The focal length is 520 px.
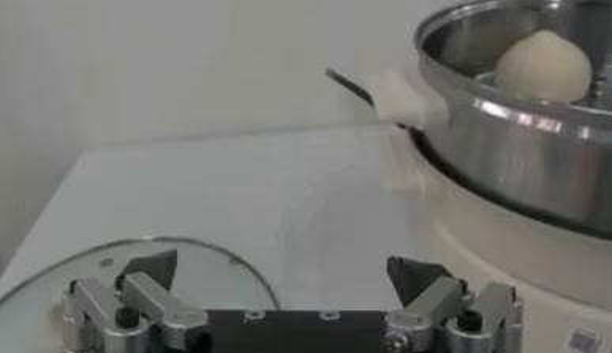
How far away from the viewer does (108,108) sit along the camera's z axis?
0.71m

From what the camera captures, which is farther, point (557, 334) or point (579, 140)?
point (557, 334)

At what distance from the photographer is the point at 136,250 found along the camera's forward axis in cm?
52.7

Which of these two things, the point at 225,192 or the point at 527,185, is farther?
the point at 225,192

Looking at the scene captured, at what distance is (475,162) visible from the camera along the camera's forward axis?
12.54 inches

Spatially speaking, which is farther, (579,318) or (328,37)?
(328,37)

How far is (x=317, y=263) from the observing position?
0.52 meters

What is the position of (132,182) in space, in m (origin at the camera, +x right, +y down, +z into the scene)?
(-0.224, 0.008, 0.653)

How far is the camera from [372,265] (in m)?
0.51

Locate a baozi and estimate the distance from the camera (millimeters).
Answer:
[541,68], 432 millimeters

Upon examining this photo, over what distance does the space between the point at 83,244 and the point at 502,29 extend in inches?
18.49

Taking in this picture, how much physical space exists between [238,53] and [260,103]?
8.0 centimetres

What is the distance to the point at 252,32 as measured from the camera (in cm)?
67.6

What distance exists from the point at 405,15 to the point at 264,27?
0.603 feet

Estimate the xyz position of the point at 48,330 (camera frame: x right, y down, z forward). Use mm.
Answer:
(-207, 123, 408)

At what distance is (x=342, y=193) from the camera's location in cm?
61.3

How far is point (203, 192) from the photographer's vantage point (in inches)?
24.72

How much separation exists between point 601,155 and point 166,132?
0.59 meters
